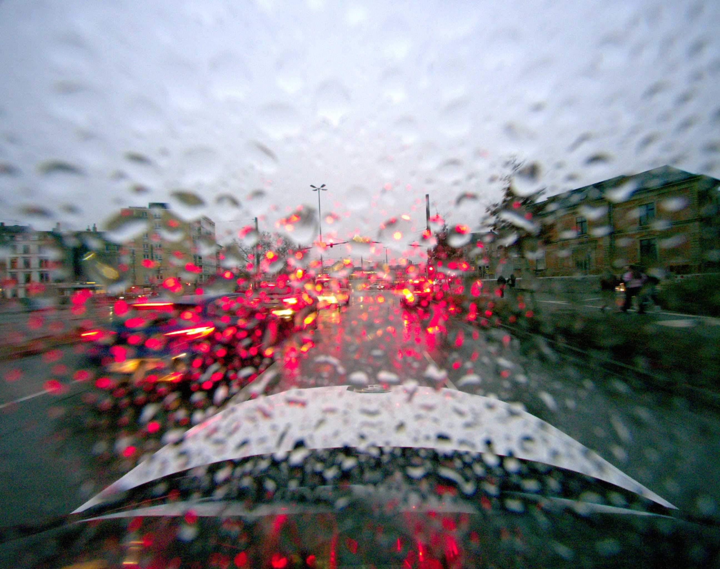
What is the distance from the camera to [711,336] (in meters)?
3.92

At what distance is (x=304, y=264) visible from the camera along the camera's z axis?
2858 centimetres

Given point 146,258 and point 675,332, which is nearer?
point 675,332

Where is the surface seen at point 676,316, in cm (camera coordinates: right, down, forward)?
(461, 49, 398)

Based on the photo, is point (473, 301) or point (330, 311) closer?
point (473, 301)

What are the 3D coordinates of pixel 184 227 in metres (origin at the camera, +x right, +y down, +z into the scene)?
(-47.68, -14.45, 71.24)

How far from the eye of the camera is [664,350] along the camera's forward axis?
4287 mm

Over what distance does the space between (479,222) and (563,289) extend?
18.0m

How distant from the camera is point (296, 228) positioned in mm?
27866

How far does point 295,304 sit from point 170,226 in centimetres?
7972

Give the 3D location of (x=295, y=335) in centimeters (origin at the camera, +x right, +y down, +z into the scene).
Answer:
(-242, 179, 932)

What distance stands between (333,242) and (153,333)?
25.5 m

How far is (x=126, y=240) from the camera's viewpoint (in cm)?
6860

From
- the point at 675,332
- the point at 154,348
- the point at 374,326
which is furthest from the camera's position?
the point at 374,326

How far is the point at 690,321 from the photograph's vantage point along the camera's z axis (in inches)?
152

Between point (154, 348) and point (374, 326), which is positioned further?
point (374, 326)

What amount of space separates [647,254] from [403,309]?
44.5 ft

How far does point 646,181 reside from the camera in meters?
4.11

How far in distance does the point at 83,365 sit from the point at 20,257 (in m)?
99.7

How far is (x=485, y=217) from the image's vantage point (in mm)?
9834

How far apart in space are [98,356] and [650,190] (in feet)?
26.5

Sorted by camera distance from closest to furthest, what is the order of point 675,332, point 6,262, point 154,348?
point 154,348
point 675,332
point 6,262

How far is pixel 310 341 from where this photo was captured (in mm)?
7240
